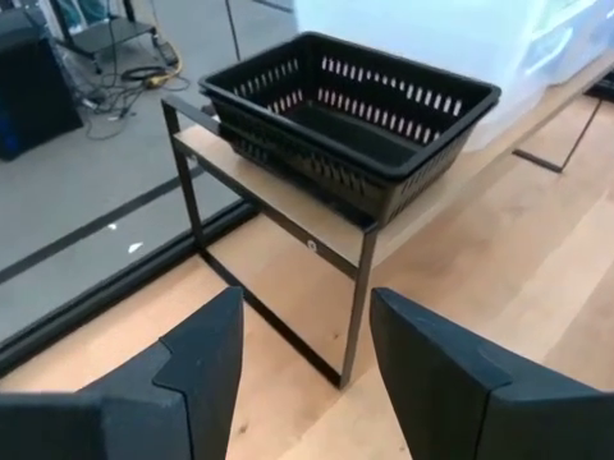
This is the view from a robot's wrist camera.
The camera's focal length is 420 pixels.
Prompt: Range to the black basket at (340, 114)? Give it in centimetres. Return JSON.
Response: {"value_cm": 32.2}

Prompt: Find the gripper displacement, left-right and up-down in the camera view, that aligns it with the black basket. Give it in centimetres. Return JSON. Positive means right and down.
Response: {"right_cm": 4.5, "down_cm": -3.3}

